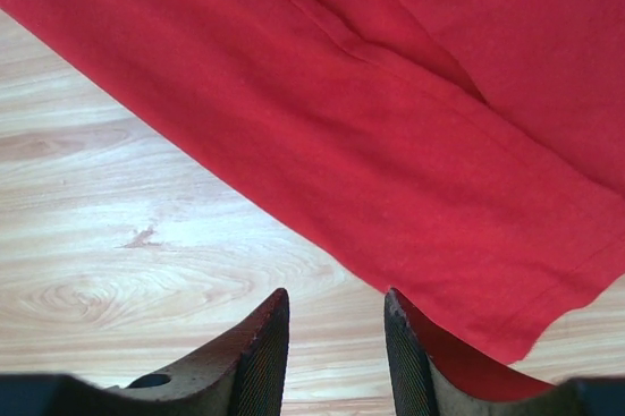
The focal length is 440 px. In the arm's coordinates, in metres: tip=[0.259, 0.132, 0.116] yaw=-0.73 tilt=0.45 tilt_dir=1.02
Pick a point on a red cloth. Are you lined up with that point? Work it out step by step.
Red cloth: pixel (484, 138)
Spot straight below the gripper: (353, 206)
Gap right in the image ~ 0.064 m
Gap up in the image ~ 0.038 m
Image right, in the arm's axes = (cos(yaw), sin(yaw)) = (cos(-0.73), sin(-0.73)) = (0.745, -0.667)
Image up, in the arm's axes = (-sin(yaw), cos(yaw)) = (0.667, 0.745)
Move = gap right * image right + gap up * image up = 0.064 * (0.745, -0.667) + 0.038 * (0.667, 0.745) = (0.073, -0.014) m
Target = tip + move = (0.259, 0.132) + (0.073, -0.014) = (0.332, 0.118) m
Distance to move = sqrt(0.073**2 + (-0.014)**2) = 0.074 m
Lined up (within 0.02 m)? 0.074 >= 0.02, so no
